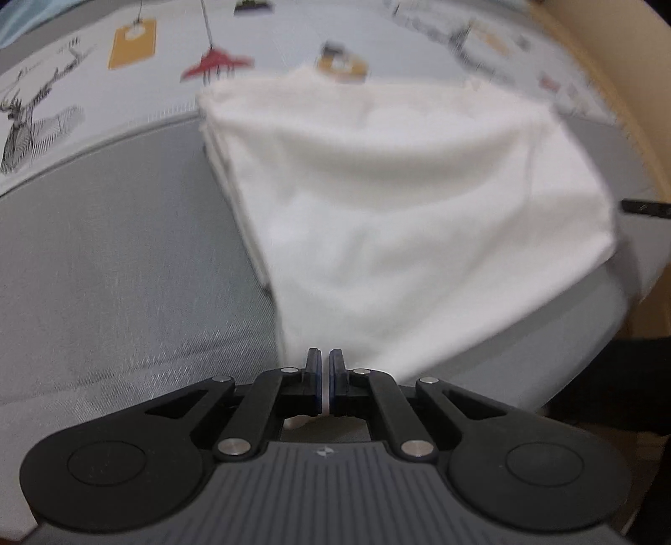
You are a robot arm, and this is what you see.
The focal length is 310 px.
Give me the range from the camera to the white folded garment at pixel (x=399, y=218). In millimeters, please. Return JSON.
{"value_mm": 212}
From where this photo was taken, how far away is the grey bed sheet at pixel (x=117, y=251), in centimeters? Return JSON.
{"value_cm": 19.2}
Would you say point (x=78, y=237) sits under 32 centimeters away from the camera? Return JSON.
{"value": true}
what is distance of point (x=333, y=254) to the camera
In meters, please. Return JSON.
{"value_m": 0.188}
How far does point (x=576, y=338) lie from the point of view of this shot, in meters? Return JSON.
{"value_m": 0.245}
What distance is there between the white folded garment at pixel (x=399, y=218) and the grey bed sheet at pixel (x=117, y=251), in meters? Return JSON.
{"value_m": 0.206}
